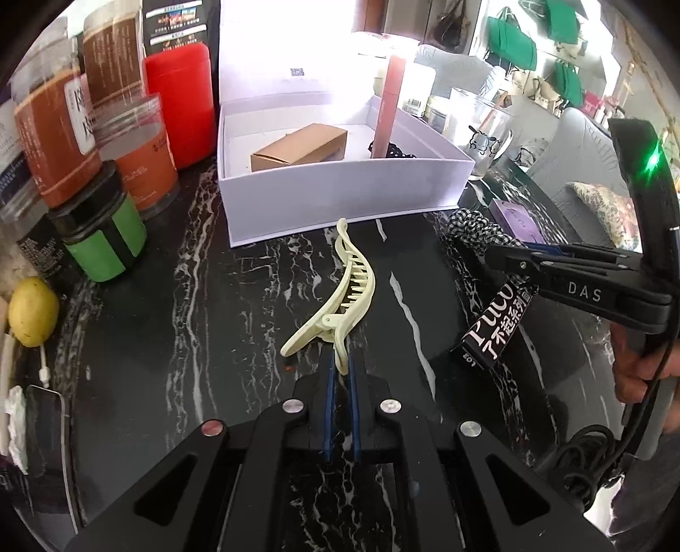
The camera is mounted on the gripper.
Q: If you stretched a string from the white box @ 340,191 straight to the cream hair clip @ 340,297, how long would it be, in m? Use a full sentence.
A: The real-world distance between the white box @ 340,191 and the cream hair clip @ 340,297 is approximately 0.083 metres.
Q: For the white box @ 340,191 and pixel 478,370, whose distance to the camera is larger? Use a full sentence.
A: Comparing pixel 478,370 and the white box @ 340,191, the more distant object is the white box @ 340,191.
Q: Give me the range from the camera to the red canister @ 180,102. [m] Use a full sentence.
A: The distance between the lens and the red canister @ 180,102 is 0.182 metres.
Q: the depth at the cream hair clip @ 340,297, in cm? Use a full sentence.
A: The cream hair clip @ 340,297 sits 15.1 centimetres from the camera.
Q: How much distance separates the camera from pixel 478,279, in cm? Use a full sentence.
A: Pixel 478,279 sits 19.2 centimetres from the camera.
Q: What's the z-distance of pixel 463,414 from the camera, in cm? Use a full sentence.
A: The estimated depth of pixel 463,414 from the camera is 12.9 centimetres.
